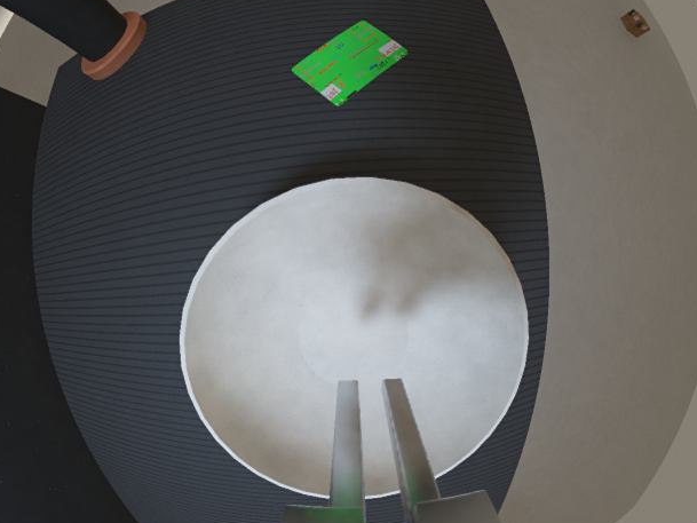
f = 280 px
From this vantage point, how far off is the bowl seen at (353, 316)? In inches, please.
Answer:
7.5 in
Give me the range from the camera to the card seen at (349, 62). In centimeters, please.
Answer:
18.2 cm
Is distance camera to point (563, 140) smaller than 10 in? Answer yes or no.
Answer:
No
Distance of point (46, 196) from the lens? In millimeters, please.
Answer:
172 mm
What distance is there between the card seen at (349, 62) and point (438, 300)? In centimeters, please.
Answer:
19.6 cm
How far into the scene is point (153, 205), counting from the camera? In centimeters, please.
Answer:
18.3 cm
